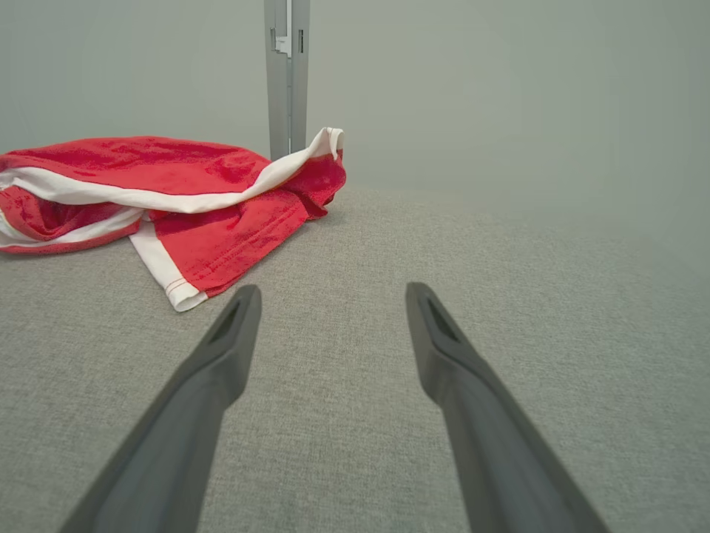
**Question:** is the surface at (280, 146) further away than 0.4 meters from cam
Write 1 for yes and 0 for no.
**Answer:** 1

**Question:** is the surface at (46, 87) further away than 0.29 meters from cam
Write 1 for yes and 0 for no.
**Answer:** 1

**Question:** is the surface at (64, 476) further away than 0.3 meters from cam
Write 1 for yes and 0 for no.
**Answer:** 0

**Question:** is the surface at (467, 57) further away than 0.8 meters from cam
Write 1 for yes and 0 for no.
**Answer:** 0

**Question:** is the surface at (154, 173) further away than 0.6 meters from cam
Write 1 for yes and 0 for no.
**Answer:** 0

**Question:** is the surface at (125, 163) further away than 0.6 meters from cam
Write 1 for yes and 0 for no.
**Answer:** 0

